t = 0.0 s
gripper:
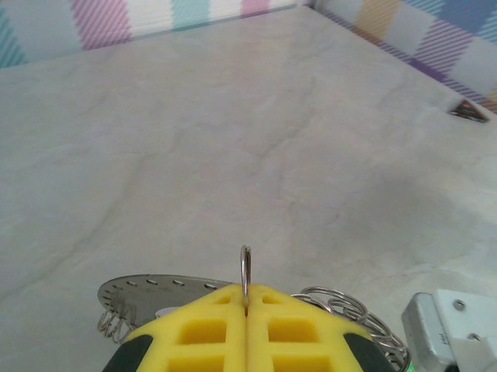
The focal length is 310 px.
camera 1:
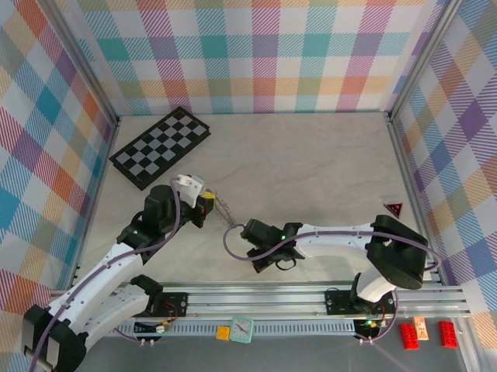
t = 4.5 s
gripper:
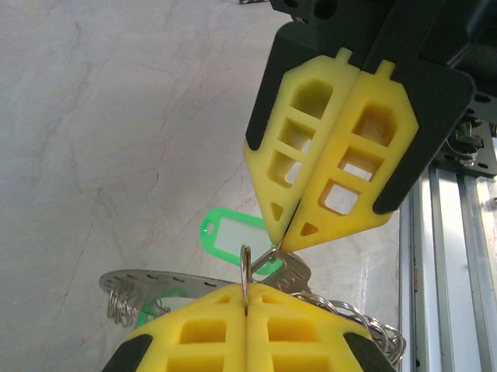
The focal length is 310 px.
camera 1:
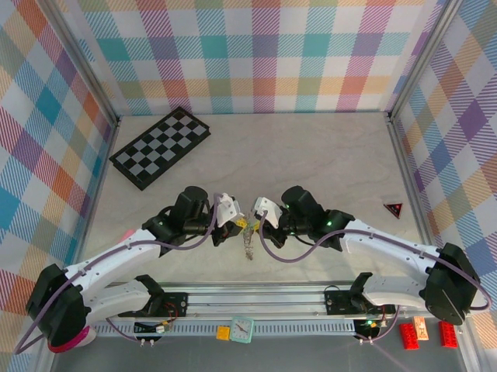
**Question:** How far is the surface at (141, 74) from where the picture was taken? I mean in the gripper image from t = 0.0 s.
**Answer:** about 0.482 metres

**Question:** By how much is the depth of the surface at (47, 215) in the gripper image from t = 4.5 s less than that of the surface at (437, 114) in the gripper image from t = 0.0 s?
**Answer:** 0.265 metres

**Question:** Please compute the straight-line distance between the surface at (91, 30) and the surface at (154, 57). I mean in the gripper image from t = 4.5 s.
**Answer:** about 0.111 metres

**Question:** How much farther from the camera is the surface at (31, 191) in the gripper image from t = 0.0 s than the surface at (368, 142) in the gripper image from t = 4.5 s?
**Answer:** 0.240 metres

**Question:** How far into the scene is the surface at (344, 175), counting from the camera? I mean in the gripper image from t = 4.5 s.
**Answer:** about 0.087 metres

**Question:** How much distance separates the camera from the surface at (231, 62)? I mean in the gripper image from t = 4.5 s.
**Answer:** about 0.406 metres

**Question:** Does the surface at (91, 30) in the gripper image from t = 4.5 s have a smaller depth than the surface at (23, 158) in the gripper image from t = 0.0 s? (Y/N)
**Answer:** N

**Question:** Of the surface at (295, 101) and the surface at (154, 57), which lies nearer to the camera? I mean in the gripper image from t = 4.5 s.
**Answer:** the surface at (295, 101)

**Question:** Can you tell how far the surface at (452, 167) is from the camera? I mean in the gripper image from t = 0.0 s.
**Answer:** about 0.447 metres

